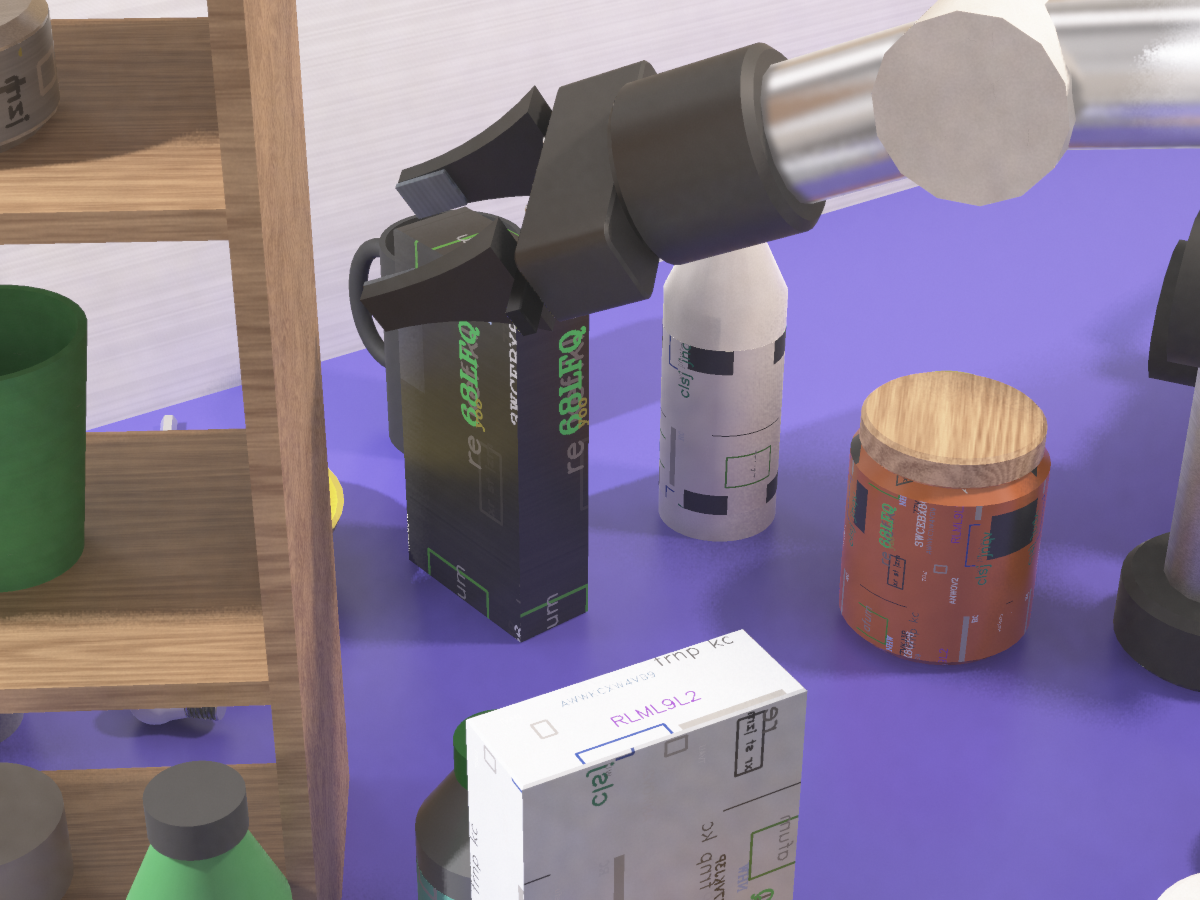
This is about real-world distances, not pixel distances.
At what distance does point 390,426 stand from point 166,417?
0.117 m

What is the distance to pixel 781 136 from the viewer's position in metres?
0.658

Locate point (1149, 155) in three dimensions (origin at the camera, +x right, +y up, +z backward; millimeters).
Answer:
(370, 198, -1419)

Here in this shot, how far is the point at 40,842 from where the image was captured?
2.491 feet

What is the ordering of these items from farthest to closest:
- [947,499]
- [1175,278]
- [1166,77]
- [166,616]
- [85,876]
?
1. [1175,278]
2. [947,499]
3. [85,876]
4. [166,616]
5. [1166,77]

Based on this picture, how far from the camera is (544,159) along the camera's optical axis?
0.711 metres

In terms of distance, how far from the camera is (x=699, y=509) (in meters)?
0.999

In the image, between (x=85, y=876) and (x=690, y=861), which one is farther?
(x=85, y=876)

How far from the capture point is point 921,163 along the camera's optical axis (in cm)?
63.8

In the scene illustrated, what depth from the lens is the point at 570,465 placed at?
90.8cm

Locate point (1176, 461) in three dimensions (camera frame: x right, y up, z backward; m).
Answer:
(0.293, -0.006, -1.074)

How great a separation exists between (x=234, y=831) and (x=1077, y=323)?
28.45 inches

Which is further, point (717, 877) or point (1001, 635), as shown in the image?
point (1001, 635)

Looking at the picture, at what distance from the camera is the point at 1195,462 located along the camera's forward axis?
88.1cm

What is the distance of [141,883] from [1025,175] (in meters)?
0.337

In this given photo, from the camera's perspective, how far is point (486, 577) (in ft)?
3.079

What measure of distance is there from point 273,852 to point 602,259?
0.278m

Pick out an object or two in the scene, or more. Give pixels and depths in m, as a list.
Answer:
- bottle [722, 394]: 0.966 m
